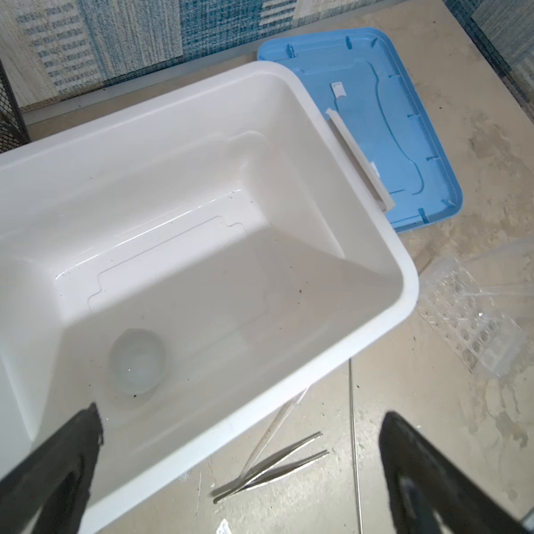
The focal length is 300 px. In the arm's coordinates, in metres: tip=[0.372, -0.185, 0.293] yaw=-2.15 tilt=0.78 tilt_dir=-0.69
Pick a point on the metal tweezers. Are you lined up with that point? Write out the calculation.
Metal tweezers: pixel (269, 468)
Spot straight below the gripper: (212, 380)
Offset right in the image ≈ 0.065 m
Offset up in the image ≈ -0.089 m
Image right, in the arm's axes = (cos(yaw), sin(yaw)) = (cos(-2.15), sin(-2.15)) = (-0.547, -0.837)
Image up, in the arm's axes = (-sin(yaw), cos(yaw)) = (0.837, -0.547)
Move = offset right × image right + offset up × image up = 0.065 × (-0.547, -0.837) + (-0.089) × (0.837, -0.547) = (-0.110, -0.006) m
New position = tip + move = (0.372, -0.185) + (-0.110, -0.006) = (0.262, -0.191) m
Distance to move = √((-0.110)² + (-0.006)²) = 0.110 m
Lined up (within 0.02 m)? 0.110 ≥ 0.02, so no
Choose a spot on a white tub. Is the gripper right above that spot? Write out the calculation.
White tub: pixel (126, 120)
Spot straight below the gripper: (212, 380)
Offset right in the image ≈ -0.076 m
Offset up in the image ≈ 0.188 m
Image right, in the arm's axes = (cos(yaw), sin(yaw)) = (cos(-2.15), sin(-2.15)) = (-0.547, -0.837)
Image up, in the arm's axes = (-sin(yaw), cos(yaw)) = (0.837, -0.547)
Move = offset right × image right + offset up × image up = -0.076 × (-0.547, -0.837) + 0.188 × (0.837, -0.547) = (0.199, -0.039) m
New position = tip + move = (0.372, -0.185) + (0.199, -0.039) = (0.571, -0.224) m
Distance to move = √(0.199² + (-0.039)²) = 0.203 m
Lined up (within 0.02 m)? 0.203 ≥ 0.02, so no
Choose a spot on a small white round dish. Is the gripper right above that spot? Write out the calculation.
Small white round dish: pixel (137, 363)
Spot straight below the gripper: (212, 380)
Offset right in the image ≈ -0.087 m
Offset up in the image ≈ 0.018 m
Image right, in the arm's axes = (cos(yaw), sin(yaw)) = (cos(-2.15), sin(-2.15)) = (-0.547, -0.837)
Image up, in the arm's axes = (-sin(yaw), cos(yaw)) = (0.837, -0.547)
Move = offset right × image right + offset up × image up = -0.087 × (-0.547, -0.837) + 0.018 × (0.837, -0.547) = (0.063, 0.063) m
New position = tip + move = (0.372, -0.185) + (0.063, 0.063) = (0.435, -0.122) m
Distance to move = √(0.063² + 0.063²) = 0.089 m
Lined up (within 0.02 m)? 0.089 ≥ 0.02, so no
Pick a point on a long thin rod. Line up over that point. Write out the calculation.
Long thin rod: pixel (353, 439)
Spot straight below the gripper: (212, 380)
Offset right in the image ≈ 0.172 m
Offset up in the image ≈ -0.067 m
Image right, in the arm's axes = (cos(yaw), sin(yaw)) = (cos(-2.15), sin(-2.15)) = (-0.547, -0.837)
Image up, in the arm's axes = (-sin(yaw), cos(yaw)) = (0.837, -0.547)
Move = offset right × image right + offset up × image up = 0.172 × (-0.547, -0.837) + (-0.067) × (0.837, -0.547) = (-0.150, -0.107) m
New position = tip + move = (0.372, -0.185) + (-0.150, -0.107) = (0.222, -0.292) m
Distance to move = √((-0.150)² + (-0.107)²) = 0.184 m
Lined up already (within 0.02 m)? 0.184 ≥ 0.02, so no
